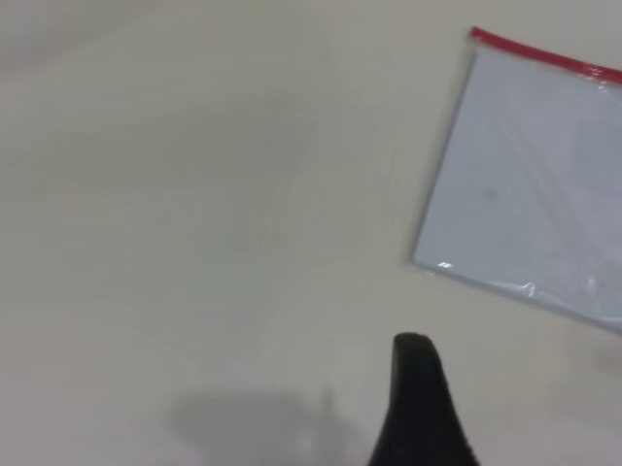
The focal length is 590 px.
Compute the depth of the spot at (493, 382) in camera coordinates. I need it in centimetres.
approximately 47.8 centimetres
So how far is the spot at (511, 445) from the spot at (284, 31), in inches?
approximately 16.0 inches
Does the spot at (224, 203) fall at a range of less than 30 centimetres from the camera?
no
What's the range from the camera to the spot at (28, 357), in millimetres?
approximately 463 millimetres
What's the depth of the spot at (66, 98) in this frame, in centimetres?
approximately 52.4 centimetres
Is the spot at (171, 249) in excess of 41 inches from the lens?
no
